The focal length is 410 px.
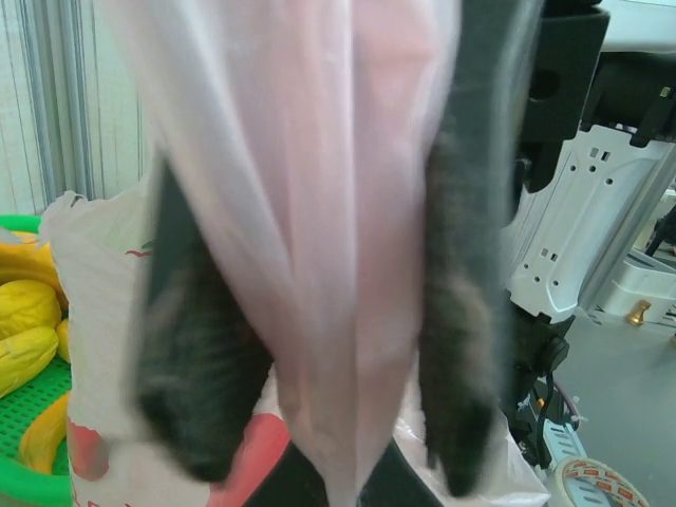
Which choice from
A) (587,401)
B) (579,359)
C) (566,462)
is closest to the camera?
(566,462)

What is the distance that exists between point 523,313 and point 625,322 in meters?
0.483

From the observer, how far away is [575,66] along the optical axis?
8.9 centimetres

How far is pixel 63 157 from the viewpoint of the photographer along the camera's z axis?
757 millimetres

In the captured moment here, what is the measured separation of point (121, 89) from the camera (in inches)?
28.03

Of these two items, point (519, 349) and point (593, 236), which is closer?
point (593, 236)

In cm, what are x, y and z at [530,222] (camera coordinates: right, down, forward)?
(20.4, -2.9, 42.5)

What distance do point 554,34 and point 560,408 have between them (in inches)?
22.24

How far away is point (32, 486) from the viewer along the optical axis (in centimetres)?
24.3

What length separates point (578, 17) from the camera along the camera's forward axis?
0.278ft

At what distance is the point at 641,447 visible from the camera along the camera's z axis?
500 mm

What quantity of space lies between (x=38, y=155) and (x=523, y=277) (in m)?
0.804

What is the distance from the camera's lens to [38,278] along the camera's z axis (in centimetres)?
44.2

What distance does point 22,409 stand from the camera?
1.248ft

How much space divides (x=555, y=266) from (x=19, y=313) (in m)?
0.544

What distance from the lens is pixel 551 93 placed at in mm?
92

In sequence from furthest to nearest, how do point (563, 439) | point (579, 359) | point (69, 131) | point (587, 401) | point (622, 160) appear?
point (69, 131)
point (579, 359)
point (587, 401)
point (563, 439)
point (622, 160)

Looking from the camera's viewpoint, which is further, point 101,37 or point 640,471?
point 101,37

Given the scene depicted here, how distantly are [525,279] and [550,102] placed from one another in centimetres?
38.2

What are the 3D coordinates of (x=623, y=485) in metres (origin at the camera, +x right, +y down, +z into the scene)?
(0.294, 0.238, 0.414)

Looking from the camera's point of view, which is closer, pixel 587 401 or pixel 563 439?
pixel 563 439

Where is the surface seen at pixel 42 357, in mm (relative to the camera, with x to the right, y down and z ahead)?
(-287, 105, 401)

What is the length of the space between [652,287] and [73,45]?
3.653 feet
